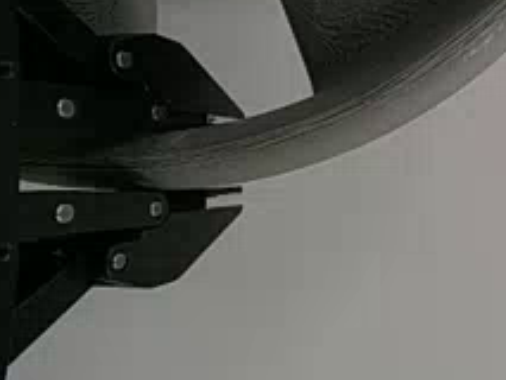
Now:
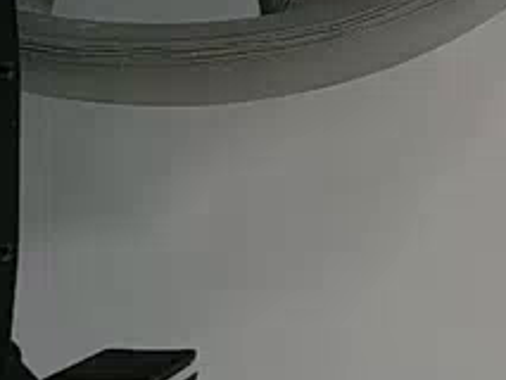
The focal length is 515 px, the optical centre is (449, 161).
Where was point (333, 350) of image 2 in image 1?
[286, 326]
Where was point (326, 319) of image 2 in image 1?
[282, 305]
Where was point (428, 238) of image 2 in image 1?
[355, 256]
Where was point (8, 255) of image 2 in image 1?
on the gripper
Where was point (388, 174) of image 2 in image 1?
[331, 212]
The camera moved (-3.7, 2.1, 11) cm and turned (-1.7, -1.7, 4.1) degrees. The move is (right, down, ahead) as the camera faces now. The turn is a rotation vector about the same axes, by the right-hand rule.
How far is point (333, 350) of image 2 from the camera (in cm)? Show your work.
In image 1: (286, 326)
Lens distortion: small
Corrected for the turn = (286, 326) rotated by (1.7, 1.7, -4.1) degrees = (315, 318)
Parallax in y = 318 - 350 = -32 px
Pixels from centre = 318 - 161 = 157 px
Depth = (focal length * move down - pixels from centre * move ahead) / parallax = (515 * 2.1 - 157 * 11) / (-32) = (1081.5 - 1727) / (-32) = -645.5 / (-32) = 20.2 cm
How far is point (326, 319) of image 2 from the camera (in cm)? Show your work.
In image 1: (282, 305)
Lens distortion: small
Corrected for the turn = (282, 305) rotated by (1.7, 1.7, -4.1) degrees = (310, 298)
Parallax in y = 298 - 319 = -21 px
Pixels from centre = 298 - 161 = 137 px
Depth = (focal length * move down - pixels from centre * move ahead) / parallax = (515 * 2.1 - 137 * 11) / (-21) = (1081.5 - 1507) / (-21) = -425.5 / (-21) = 20.3 cm
